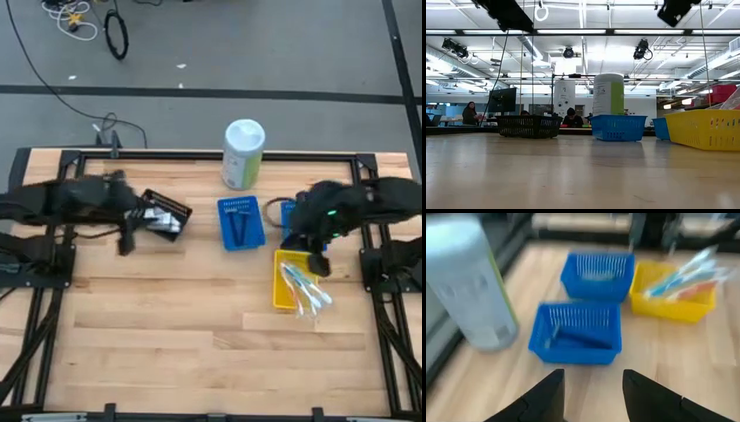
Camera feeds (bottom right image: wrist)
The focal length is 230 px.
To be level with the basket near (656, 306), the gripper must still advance 35cm.
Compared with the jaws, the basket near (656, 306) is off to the right.
